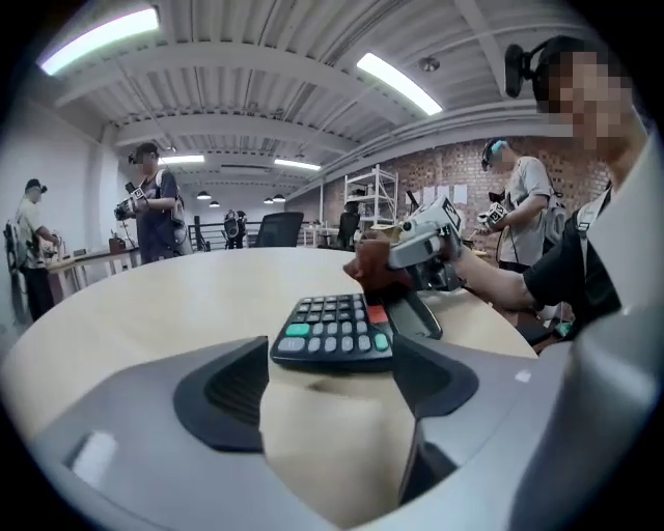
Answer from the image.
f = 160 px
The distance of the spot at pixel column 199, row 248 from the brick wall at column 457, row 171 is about 715 centimetres.
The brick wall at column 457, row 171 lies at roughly 192 centimetres from the camera.
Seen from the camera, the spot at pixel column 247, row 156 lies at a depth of 368 centimetres.
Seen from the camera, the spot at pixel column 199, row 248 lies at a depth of 450 centimetres.
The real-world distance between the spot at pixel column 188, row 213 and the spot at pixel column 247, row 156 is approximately 329 centimetres.
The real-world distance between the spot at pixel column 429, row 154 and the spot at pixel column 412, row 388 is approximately 349 centimetres.
